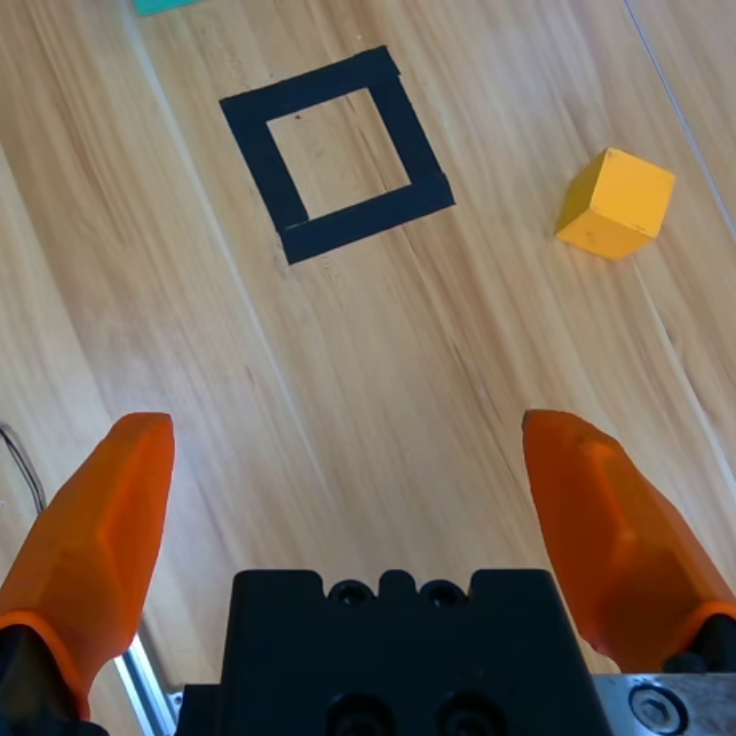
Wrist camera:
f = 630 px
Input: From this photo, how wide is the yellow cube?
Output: About 5.5cm
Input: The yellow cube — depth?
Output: About 32.5cm
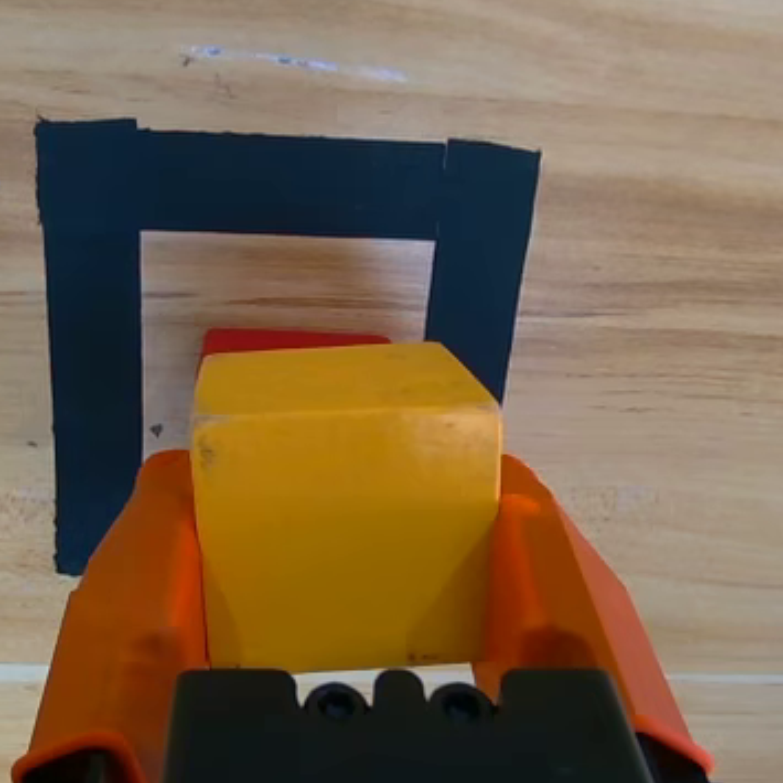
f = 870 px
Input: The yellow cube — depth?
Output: About 11.3cm
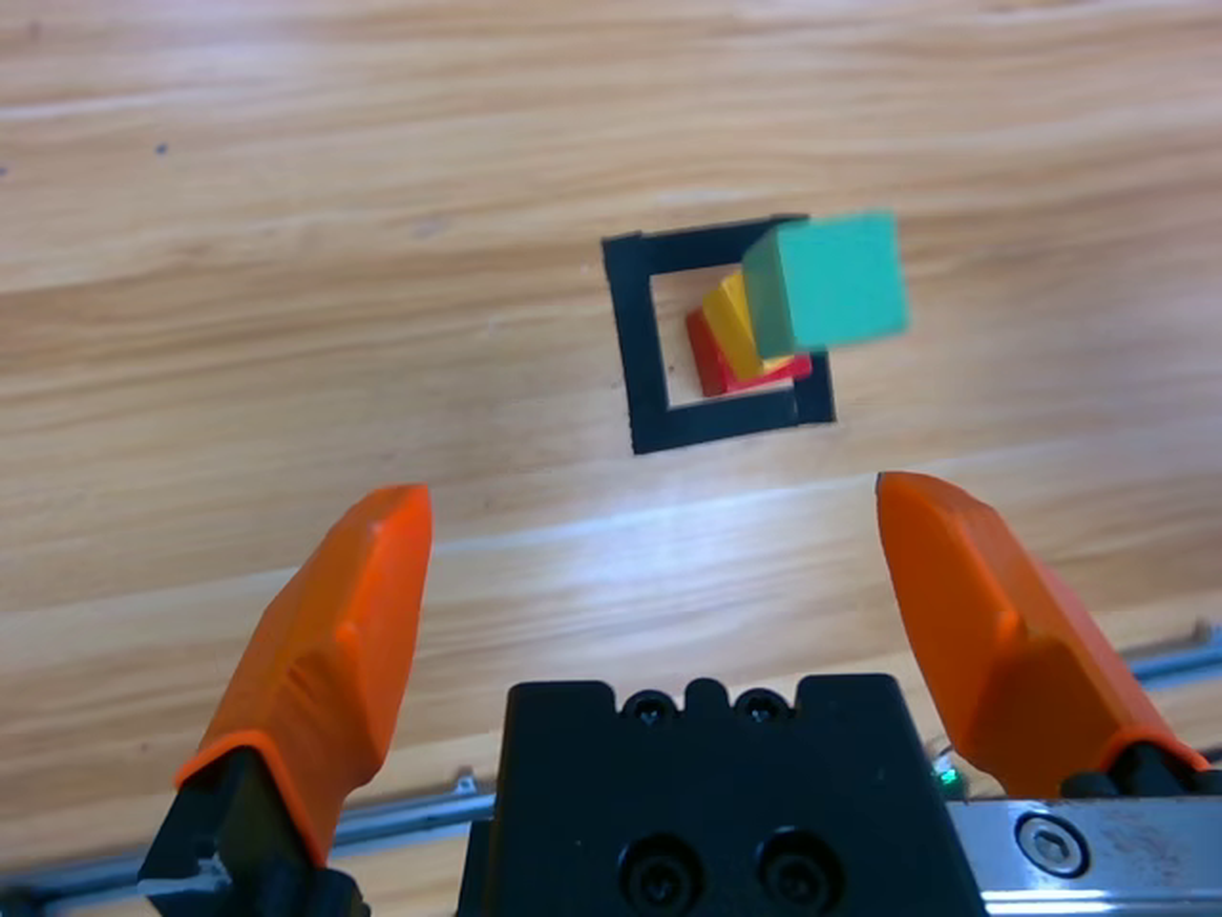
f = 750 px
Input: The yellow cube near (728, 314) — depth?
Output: About 29.4cm
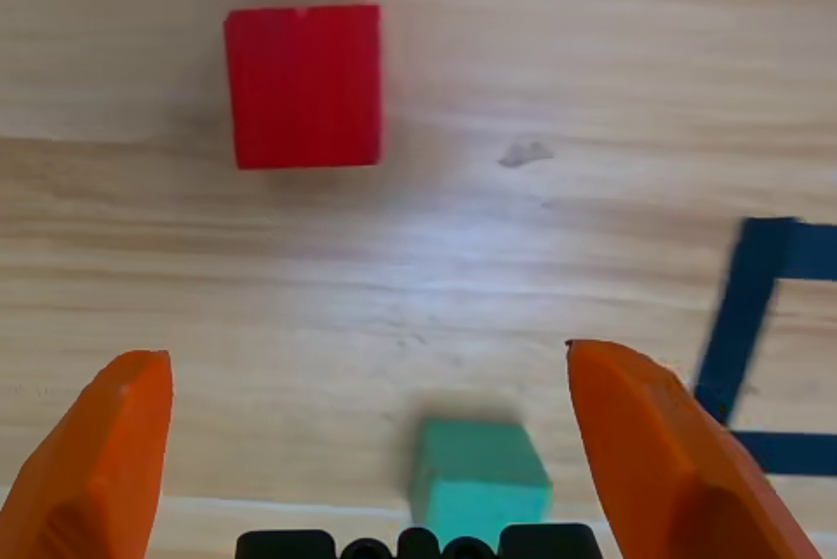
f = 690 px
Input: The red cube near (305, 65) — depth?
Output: About 17.4cm
